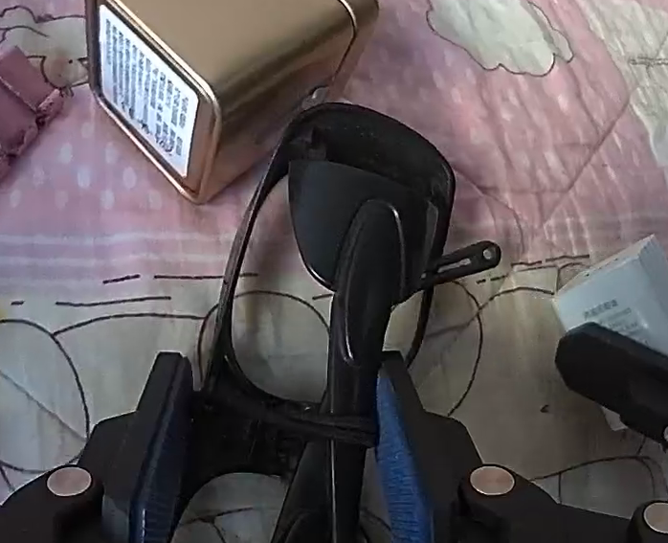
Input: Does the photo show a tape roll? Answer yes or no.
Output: no
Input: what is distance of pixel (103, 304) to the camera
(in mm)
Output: about 127 mm
